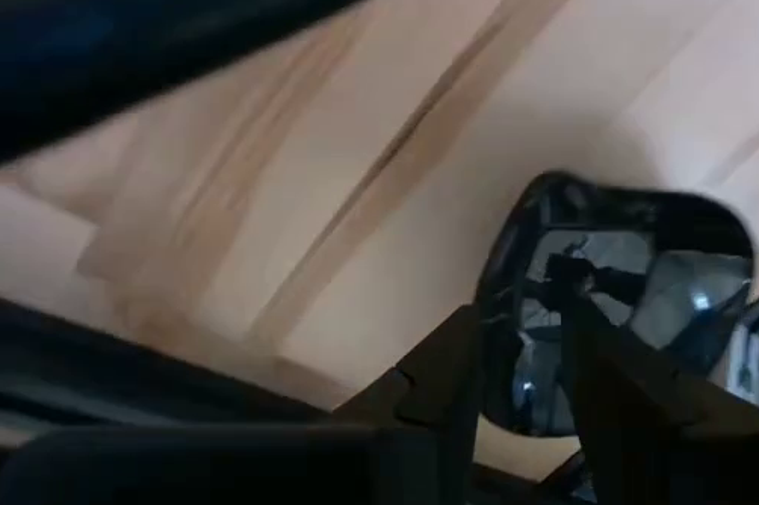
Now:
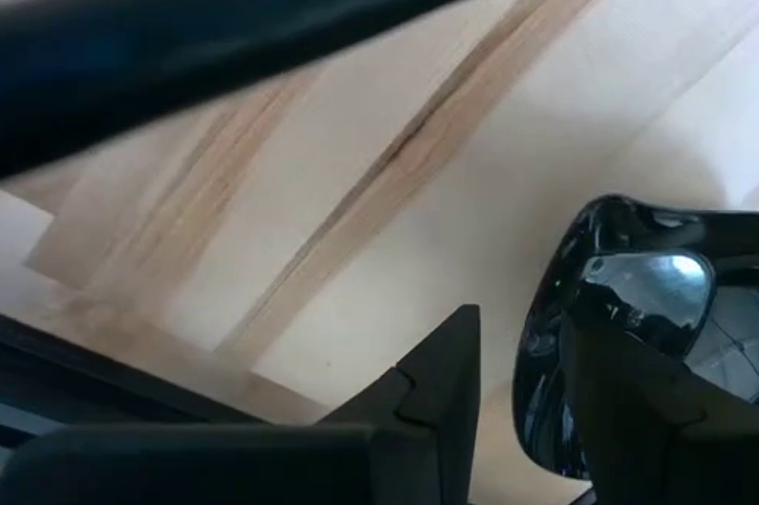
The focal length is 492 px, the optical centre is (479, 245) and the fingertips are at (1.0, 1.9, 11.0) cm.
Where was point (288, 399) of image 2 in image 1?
[310, 378]
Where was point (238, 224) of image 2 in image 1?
[256, 226]
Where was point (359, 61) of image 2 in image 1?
[360, 72]
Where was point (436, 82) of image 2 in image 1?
[428, 88]
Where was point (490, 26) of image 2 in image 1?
[473, 35]
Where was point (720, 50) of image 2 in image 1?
[676, 45]
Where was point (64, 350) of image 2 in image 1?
[113, 344]
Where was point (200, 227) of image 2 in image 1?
[225, 229]
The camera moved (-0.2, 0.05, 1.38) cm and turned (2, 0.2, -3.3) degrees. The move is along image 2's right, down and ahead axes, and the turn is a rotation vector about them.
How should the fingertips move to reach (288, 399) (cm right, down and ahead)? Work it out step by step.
Same point in image 1: (310, 378)
Lens distortion: small, but the shift is too small to rely on once the turn is undone
Depth ~ 14.0 cm
Right of the camera = (x - centre x) * depth / focal length = (288 - 479) * 14.0 / 492 = -5.4 cm
Down from the camera = (y - centre y) * depth / focal length = (399 - 245) * 14.0 / 492 = 4.4 cm
Offset = (right, down, depth) - fingertips = (-5.4, 4.4, 14.0) - (1.0, 1.9, 11.0) = (-6.4, 2.5, 3.0) cm
Is that point where the fingertips would close? no
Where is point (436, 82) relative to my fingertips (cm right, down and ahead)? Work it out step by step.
Same point in image 1: (428, 88)
Lens distortion: small
Without the rotation = (428, 88) rotated by (-2, -0.2, 3.3) degrees = (435, 104)
Parallax in y = 104 - 82 = 22 px
Pixels from centre = 104 - 245 = -141 px
Depth = (focal length * move down - pixels from centre * move ahead) / parallax = (492 * 0.05 - (-141) * 1.38) / 22 = (24.6 - (-194.58)) / 22 = 219.18 / 22 = 10.0 cm
Right of the camera = (x - centre x) * depth / focal length = (436 - 479) * 10.0 / 492 = -0.9 cm
Down from the camera = (y - centre y) * depth / focal length = (82 - 245) * 10.0 / 492 = -3.3 cm
Offset = (right, down, depth) - fingertips = (-0.9, -3.3, 10.0) - (1.0, 1.9, 11.0) = (-1.9, -5.2, -1.0) cm
Is that point where the fingertips would close? no
